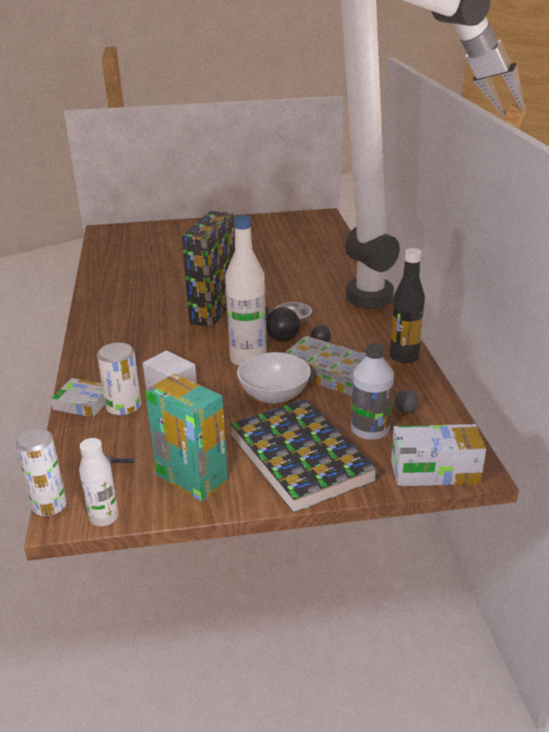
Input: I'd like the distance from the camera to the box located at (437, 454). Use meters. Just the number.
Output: 1.15
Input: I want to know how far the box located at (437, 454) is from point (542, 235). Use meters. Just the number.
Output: 0.46
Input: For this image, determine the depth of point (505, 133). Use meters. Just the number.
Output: 1.41
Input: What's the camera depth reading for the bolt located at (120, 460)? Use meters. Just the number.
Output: 1.23
